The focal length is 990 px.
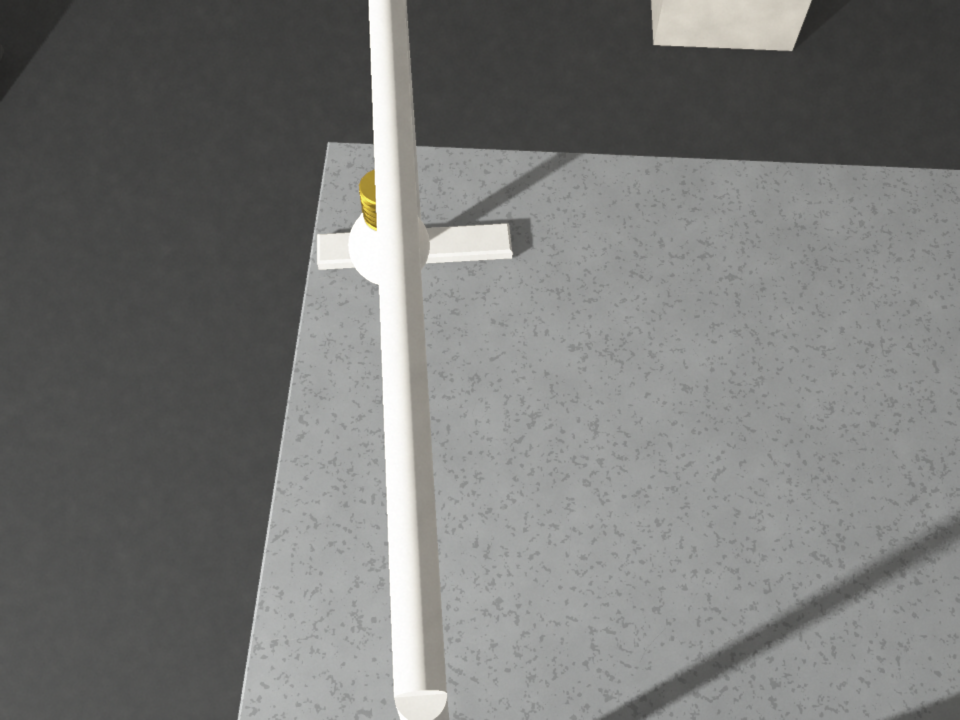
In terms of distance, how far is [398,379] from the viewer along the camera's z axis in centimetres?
28.9

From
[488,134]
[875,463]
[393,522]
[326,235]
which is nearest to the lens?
[393,522]

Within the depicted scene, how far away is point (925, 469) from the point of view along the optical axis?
0.739 metres

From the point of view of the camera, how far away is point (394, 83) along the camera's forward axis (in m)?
0.344

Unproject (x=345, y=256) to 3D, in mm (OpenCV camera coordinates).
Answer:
(-110, -85, 810)

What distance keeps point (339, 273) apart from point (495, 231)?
0.134 metres

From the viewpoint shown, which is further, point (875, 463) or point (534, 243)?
point (534, 243)

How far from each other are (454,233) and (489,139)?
1335mm

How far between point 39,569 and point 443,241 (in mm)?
1177

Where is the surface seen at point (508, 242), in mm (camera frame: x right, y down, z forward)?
(24, -97, 819)

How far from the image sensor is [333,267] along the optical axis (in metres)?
0.815

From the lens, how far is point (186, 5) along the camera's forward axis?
7.508 feet

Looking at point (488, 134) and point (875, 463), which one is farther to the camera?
point (488, 134)

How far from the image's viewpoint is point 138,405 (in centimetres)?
179.6

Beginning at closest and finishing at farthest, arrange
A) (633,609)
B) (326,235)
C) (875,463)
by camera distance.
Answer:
(633,609) < (875,463) < (326,235)

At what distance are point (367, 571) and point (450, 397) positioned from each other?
0.148m

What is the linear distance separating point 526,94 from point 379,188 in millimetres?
1921

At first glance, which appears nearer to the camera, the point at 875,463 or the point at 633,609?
the point at 633,609

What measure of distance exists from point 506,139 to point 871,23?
92.0 centimetres

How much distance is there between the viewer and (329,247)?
0.815 m

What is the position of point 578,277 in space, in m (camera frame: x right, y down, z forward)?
(0.081, -0.068, 0.818)

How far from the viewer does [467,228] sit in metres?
0.825

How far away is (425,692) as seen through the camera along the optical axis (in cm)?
25.0
